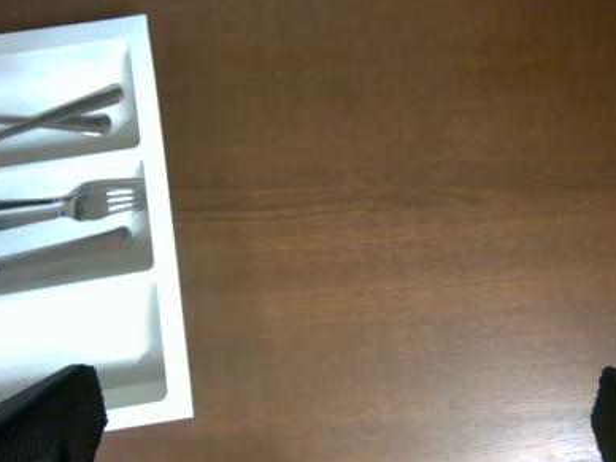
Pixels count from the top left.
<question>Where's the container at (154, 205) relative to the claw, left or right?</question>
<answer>left</answer>
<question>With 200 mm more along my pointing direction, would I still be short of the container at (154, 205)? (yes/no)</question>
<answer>Yes.</answer>
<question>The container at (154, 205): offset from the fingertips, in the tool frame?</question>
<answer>Left by 155 mm, down by 104 mm, forward by 306 mm.</answer>
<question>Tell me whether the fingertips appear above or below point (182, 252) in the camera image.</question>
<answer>Below.</answer>
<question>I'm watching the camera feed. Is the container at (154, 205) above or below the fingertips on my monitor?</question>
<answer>Above.</answer>
